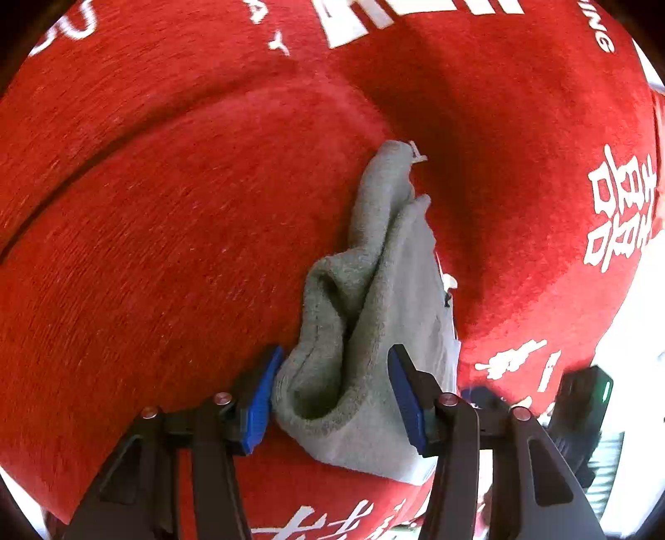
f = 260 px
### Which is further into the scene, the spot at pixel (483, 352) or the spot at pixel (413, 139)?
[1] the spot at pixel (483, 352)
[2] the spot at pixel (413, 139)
[1] the spot at pixel (483, 352)

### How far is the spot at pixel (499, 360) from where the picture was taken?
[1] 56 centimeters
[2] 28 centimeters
[1] 56 centimeters

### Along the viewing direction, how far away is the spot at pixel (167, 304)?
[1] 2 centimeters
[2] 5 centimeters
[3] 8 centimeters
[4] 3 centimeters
[3] 8 centimeters

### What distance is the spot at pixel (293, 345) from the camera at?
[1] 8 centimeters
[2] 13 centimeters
[2] 13 centimeters

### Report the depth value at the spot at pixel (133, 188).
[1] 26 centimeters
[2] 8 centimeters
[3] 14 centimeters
[2] 8 centimeters

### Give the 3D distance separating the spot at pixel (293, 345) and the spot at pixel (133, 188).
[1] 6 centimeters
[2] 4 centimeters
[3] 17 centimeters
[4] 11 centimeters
[4] 11 centimeters

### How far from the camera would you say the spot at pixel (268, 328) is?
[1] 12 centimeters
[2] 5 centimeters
[1] 12 centimeters

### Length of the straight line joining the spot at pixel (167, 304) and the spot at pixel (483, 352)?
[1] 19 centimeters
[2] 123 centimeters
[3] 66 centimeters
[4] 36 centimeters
[3] 66 centimeters

